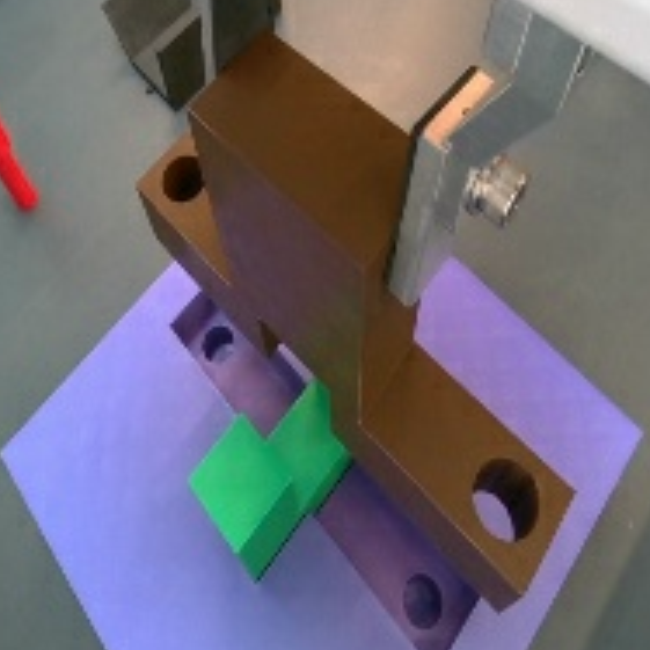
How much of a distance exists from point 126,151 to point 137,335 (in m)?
0.164

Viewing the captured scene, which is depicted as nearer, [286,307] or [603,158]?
[286,307]

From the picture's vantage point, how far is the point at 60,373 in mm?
349

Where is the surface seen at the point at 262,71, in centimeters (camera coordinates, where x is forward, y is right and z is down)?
(15.5, -1.8, -5.6)

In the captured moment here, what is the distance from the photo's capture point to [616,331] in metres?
0.351

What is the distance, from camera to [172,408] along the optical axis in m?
0.283

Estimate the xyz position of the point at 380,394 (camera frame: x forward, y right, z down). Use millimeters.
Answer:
(199, 19, 18)

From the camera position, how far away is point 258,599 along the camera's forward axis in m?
0.252

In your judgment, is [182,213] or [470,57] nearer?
[182,213]

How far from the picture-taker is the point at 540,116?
0.099 m

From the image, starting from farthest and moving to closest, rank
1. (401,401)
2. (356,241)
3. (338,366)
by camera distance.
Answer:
(401,401), (338,366), (356,241)

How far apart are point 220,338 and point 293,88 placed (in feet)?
0.634

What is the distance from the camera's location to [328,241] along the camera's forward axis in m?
0.135

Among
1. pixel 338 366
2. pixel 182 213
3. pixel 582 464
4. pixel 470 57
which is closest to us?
pixel 338 366

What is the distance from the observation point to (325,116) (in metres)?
0.149

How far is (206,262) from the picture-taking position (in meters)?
0.225

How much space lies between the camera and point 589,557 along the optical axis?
1.009 feet

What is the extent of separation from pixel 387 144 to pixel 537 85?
5.3cm

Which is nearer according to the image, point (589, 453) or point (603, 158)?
point (589, 453)

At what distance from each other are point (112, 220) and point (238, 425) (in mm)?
224

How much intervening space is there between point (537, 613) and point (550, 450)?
0.057 m

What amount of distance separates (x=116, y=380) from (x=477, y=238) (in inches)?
9.57

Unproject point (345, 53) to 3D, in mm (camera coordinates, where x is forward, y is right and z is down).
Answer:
(439, 17, -167)
